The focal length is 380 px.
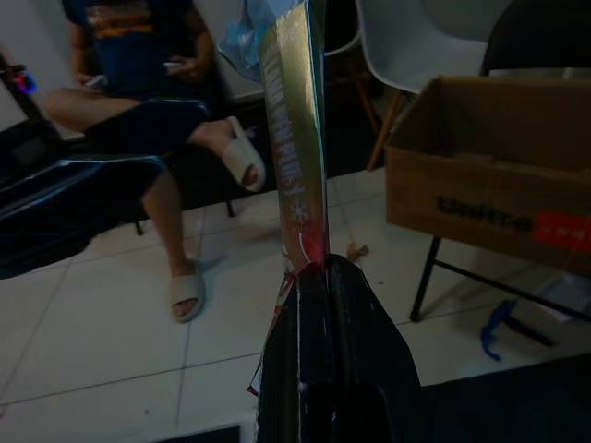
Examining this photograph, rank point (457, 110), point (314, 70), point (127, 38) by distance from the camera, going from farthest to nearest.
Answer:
1. point (127, 38)
2. point (457, 110)
3. point (314, 70)

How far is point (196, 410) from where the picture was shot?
856mm

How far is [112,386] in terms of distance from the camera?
94.2cm

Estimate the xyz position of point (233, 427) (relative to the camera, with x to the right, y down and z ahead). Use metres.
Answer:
(-0.136, 0.464, 0.813)

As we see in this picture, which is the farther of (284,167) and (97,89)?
(97,89)

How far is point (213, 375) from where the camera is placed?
0.914 metres

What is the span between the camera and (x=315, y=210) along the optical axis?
109mm

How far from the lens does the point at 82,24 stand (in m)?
1.115

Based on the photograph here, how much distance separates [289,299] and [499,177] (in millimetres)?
505

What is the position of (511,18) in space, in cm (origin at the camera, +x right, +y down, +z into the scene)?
(43.7, -39.9, 75.5)

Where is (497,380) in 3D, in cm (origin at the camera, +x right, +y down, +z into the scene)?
(42.0, 34.4, 77.3)

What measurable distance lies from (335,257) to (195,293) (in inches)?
41.10

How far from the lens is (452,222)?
599mm

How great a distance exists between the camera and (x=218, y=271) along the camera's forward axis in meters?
1.180

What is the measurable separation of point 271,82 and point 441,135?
2.543 ft

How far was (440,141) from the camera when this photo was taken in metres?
0.821

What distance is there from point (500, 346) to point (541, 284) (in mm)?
217

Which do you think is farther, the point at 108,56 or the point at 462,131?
the point at 108,56

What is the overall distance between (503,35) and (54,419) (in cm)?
133.4

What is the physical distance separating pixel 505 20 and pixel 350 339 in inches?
35.82

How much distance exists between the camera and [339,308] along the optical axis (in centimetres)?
7.8

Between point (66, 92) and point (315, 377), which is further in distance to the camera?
point (66, 92)

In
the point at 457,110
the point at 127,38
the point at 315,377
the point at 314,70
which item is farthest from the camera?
the point at 127,38
